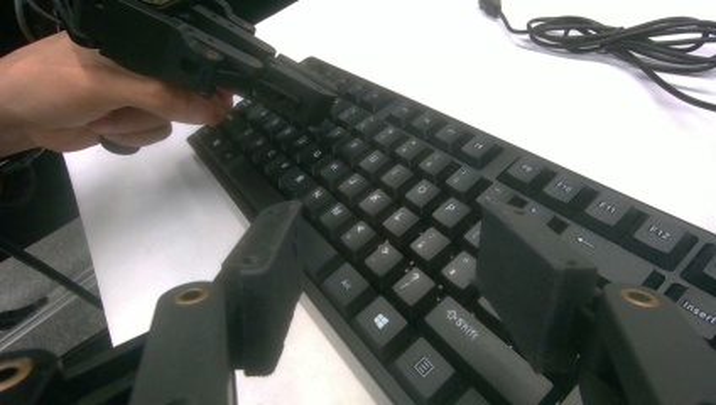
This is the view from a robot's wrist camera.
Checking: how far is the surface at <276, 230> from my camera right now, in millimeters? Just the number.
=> 84
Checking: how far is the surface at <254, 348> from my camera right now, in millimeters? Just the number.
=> 72
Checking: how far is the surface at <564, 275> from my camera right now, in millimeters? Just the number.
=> 67
